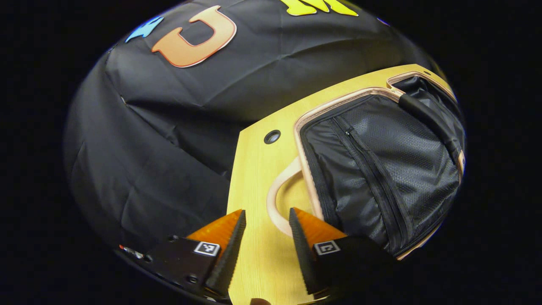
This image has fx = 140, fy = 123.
shallower of the spot at (268, 103) and the spot at (334, 113): The spot at (334, 113).
the spot at (211, 230) distance to camera: 8.8 centimeters.
depth offset the spot at (167, 94) relative to the spot at (245, 53): 4.8 centimeters.
measured depth of the spot at (236, 69): 33.2 centimeters.
the spot at (187, 110) depth estimate: 41.0 centimeters.
